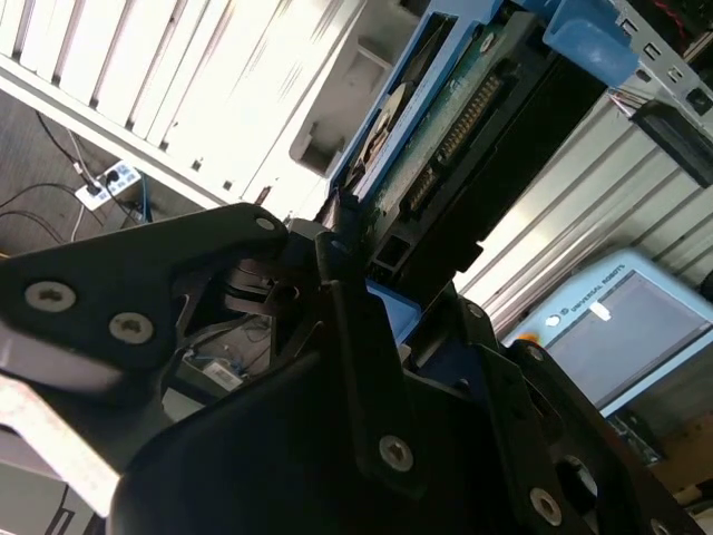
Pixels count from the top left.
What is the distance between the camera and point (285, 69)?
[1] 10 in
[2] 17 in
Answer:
2
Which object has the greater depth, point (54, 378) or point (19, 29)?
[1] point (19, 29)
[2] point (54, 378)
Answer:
1
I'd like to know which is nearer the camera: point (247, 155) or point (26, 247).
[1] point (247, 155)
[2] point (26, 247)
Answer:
1
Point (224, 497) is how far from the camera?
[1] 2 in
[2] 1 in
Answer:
1
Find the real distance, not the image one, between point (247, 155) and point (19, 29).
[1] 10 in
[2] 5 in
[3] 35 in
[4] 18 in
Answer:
1
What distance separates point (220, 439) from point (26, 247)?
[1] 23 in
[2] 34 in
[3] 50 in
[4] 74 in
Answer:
4
